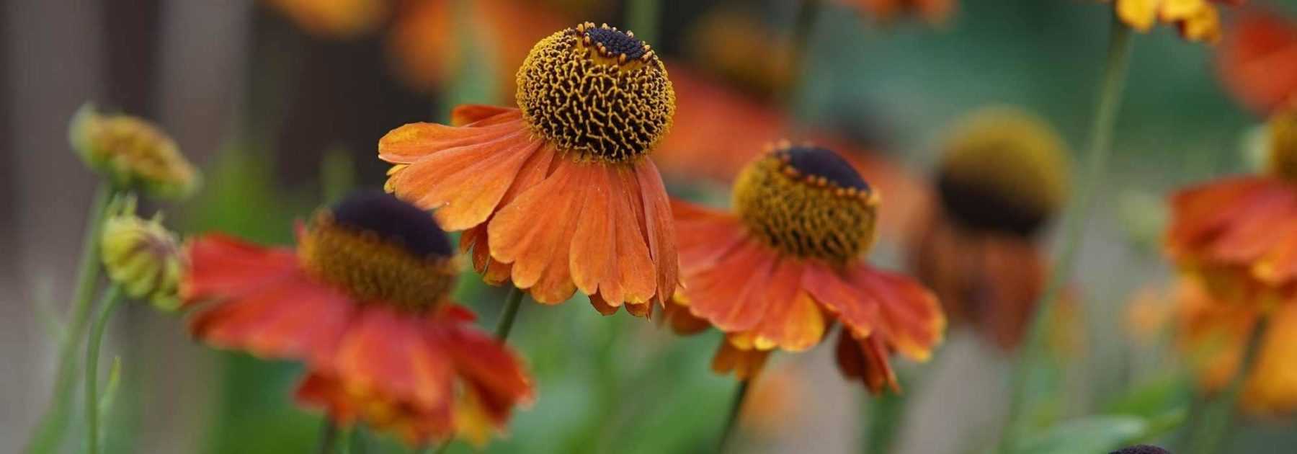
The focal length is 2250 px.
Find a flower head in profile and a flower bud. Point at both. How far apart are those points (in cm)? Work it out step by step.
Flower head in profile: pixel (361, 322), depth ≈ 27.1 cm
Flower bud: pixel (132, 153), depth ≈ 31.3 cm
Gap across the image ≈ 4.3 cm
Depth gap = 31.3 - 27.1 = 4.2 cm
Straight-line distance = √(gap across the image² + depth gap²) = √(4.3² + 4.2²) = 6.0 cm
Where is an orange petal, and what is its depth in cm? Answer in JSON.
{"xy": [278, 321], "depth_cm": 25.8}
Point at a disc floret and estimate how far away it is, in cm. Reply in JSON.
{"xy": [596, 94], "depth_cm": 26.7}
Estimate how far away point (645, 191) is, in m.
0.266
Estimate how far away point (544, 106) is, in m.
0.269
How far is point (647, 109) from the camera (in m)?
0.268
